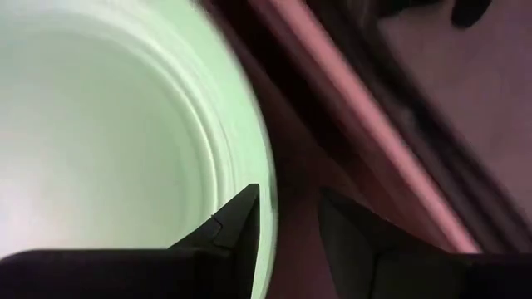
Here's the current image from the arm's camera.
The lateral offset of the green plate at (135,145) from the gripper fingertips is 9 cm left.
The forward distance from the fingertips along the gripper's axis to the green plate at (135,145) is 5 cm.
